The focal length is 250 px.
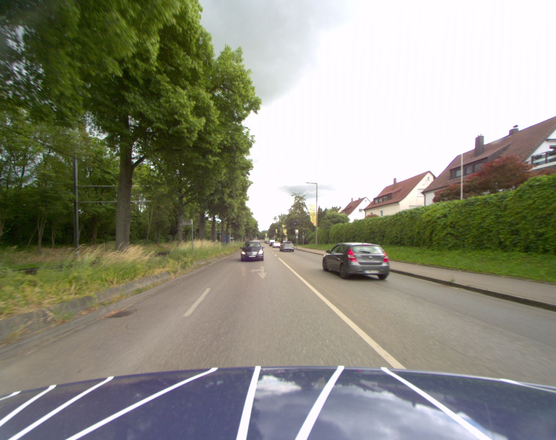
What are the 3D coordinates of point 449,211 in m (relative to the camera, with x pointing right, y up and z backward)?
(10.01, 0.40, -15.52)

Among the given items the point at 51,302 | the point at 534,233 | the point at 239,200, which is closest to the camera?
the point at 51,302

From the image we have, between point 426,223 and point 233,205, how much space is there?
661 inches

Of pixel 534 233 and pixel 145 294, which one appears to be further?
pixel 534 233

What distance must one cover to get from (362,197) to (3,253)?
216 feet

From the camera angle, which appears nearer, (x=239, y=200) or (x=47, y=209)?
(x=47, y=209)

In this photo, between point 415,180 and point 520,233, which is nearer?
point 520,233

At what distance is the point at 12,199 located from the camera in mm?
16824

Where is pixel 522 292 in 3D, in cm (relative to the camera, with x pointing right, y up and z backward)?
(711, -215, -765)

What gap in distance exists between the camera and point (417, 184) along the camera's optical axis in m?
41.4

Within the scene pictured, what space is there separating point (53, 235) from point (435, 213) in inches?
1260

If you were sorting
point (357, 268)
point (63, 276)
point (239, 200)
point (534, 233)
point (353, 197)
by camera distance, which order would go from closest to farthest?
point (63, 276) → point (357, 268) → point (534, 233) → point (239, 200) → point (353, 197)

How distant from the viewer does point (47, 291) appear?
500 cm

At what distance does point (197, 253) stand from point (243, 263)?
3586mm

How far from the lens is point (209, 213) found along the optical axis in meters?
25.8

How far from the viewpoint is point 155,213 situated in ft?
149

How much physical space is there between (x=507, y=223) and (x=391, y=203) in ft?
107

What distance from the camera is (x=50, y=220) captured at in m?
23.1

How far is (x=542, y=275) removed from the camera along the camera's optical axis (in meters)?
9.08

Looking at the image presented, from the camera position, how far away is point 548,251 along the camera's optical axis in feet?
34.0

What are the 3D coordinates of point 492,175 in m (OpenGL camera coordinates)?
(15.57, 3.12, -19.83)

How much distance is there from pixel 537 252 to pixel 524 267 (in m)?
1.16

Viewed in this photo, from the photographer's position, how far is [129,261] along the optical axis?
301 inches
